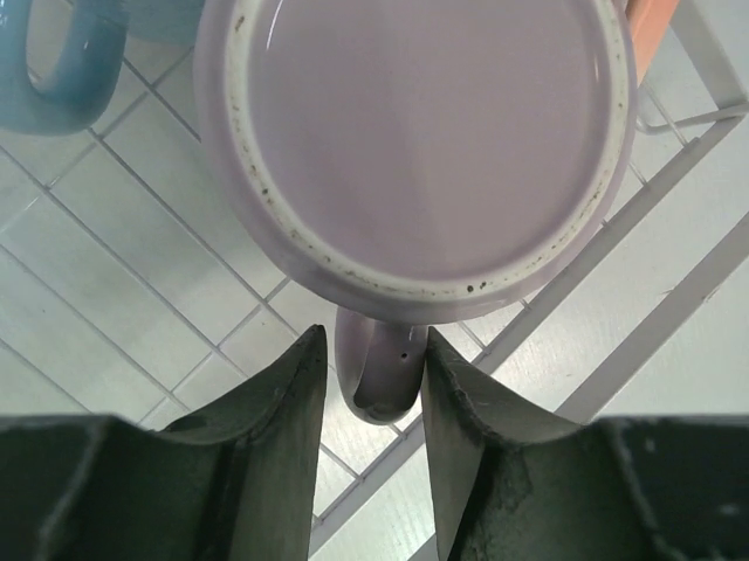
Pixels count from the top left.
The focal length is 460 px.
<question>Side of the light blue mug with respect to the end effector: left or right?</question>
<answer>left</answer>
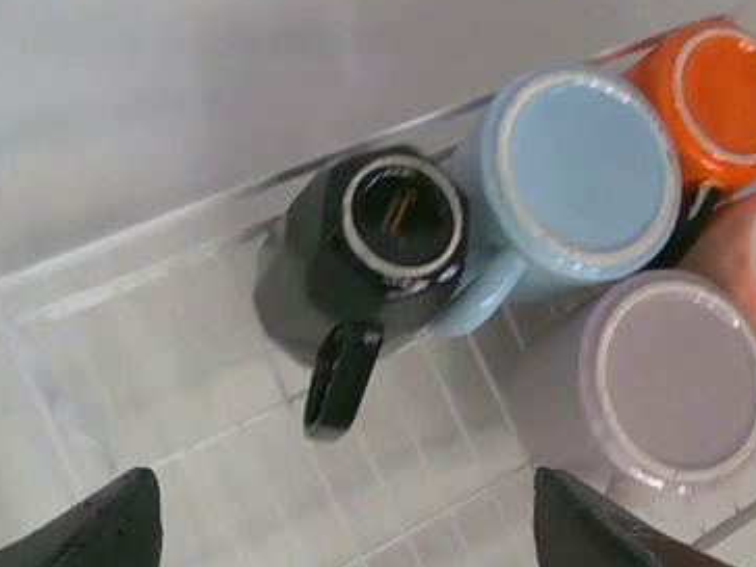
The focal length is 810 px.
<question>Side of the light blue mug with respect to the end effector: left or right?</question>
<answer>right</answer>
